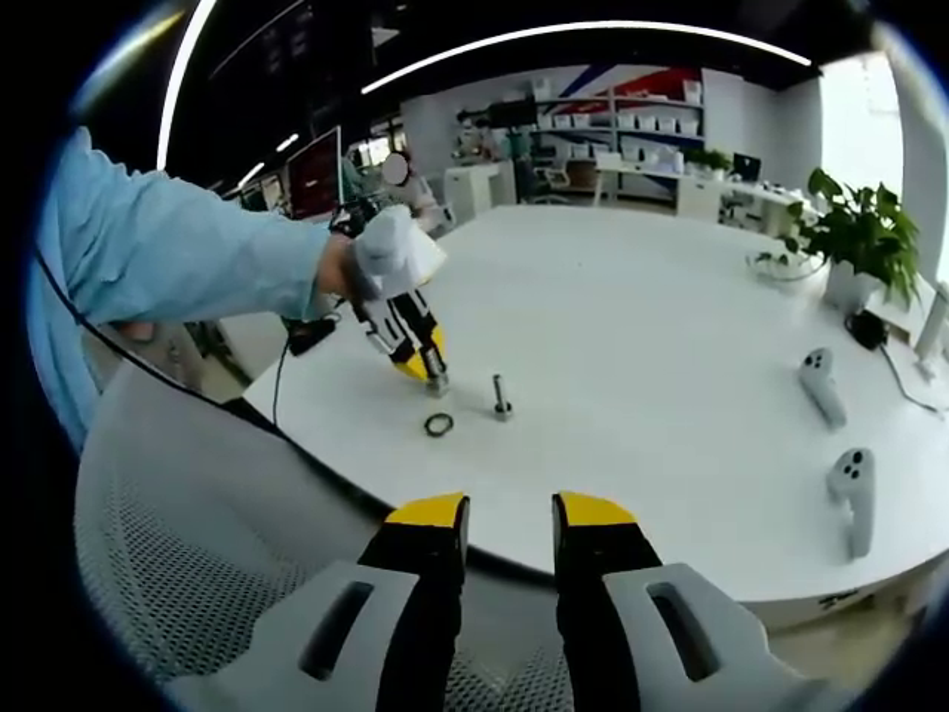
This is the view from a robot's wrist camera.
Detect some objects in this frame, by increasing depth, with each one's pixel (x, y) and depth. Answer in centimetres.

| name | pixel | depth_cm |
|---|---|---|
| metal bolt | [503, 410] | 34.5 |
| metal bolt | [438, 383] | 38.8 |
| green potted plant | [718, 163] | 212.7 |
| white cabinet | [697, 199] | 217.7 |
| black computer monitor | [519, 113] | 314.6 |
| white cabinet | [470, 190] | 326.9 |

